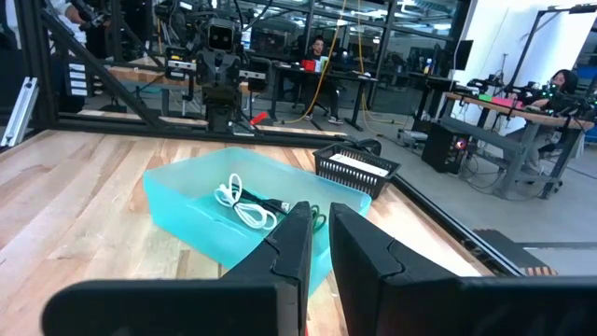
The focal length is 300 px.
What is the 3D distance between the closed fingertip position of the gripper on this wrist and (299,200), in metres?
0.38

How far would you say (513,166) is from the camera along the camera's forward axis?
2876mm

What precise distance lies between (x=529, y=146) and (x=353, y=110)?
247.3 centimetres

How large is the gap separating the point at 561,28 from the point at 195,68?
439.7cm

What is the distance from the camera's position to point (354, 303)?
0.08 meters

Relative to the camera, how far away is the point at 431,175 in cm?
326.4

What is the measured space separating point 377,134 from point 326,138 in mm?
3690

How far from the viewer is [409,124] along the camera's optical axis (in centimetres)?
472.2

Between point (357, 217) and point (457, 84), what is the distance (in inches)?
161.96

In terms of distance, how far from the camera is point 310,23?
14.031ft

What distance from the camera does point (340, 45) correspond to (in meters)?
4.50

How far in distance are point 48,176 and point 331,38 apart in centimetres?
446.9

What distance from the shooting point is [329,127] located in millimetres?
4024

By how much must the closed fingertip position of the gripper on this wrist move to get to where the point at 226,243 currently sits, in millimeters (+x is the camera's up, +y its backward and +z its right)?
(-64, -214, -86)

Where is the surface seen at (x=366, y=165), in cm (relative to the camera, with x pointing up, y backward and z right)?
(0.0, -61.6, 14.0)

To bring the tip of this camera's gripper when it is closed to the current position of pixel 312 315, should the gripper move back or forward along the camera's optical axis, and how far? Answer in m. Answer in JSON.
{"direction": "forward", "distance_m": 0.191}

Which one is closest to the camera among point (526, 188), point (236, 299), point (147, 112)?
point (236, 299)

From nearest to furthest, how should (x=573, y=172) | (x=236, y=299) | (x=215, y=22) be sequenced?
(x=236, y=299), (x=215, y=22), (x=573, y=172)

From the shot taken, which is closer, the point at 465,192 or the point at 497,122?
the point at 465,192

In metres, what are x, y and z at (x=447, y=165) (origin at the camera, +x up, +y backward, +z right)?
(-0.002, -3.318, 1.646)

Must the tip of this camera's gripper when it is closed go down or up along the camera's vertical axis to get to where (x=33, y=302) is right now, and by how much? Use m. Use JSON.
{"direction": "down", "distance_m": 0.103}

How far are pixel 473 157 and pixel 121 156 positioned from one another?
3675 millimetres

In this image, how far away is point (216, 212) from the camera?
0.44 metres

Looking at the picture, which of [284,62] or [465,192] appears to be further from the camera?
[284,62]

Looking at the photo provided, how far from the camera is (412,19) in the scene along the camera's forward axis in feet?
15.06

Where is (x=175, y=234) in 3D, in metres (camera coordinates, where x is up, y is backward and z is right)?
(-0.086, -0.378, -0.151)

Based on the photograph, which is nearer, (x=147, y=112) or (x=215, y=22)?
(x=215, y=22)
